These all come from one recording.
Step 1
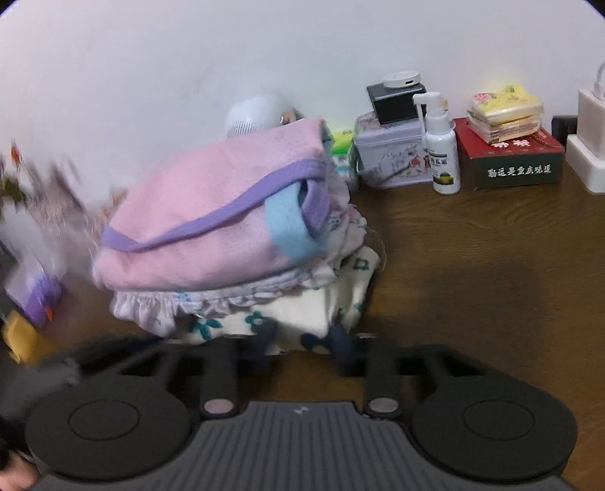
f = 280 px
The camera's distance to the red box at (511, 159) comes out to 0.179 m.
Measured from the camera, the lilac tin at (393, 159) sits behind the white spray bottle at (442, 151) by 0.034 m.
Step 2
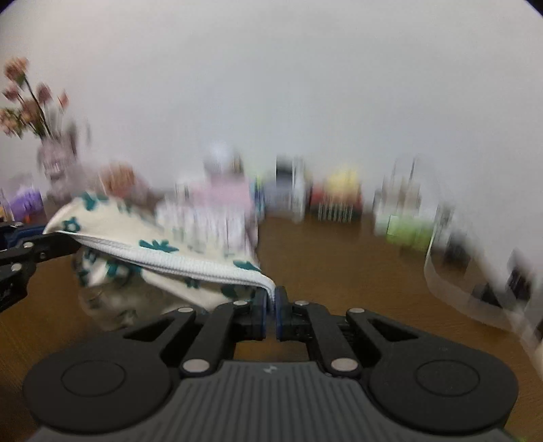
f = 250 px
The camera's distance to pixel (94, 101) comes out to 0.593 m.
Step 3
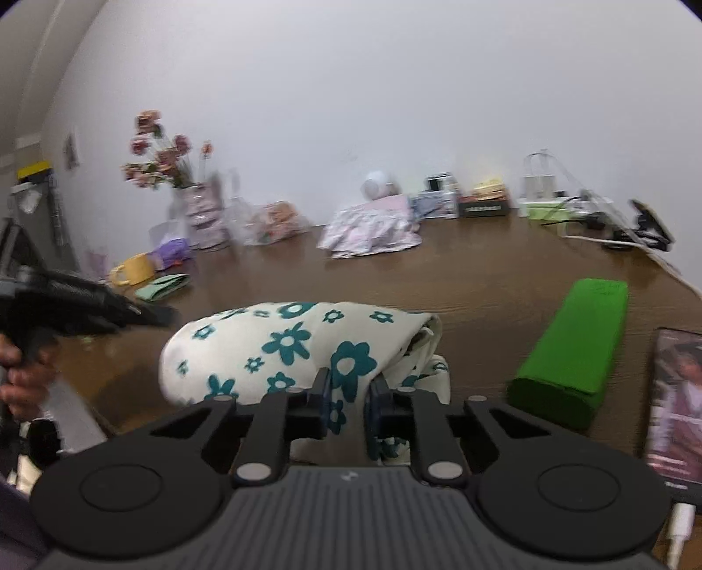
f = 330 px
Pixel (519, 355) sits 0.235 m from the camera.
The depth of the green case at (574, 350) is 0.179 m.
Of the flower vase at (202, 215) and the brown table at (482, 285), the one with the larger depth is the flower vase.
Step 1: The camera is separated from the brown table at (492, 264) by 0.164 m.
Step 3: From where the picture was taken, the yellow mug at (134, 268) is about 0.852 m away.
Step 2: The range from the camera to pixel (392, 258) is 0.377 m.
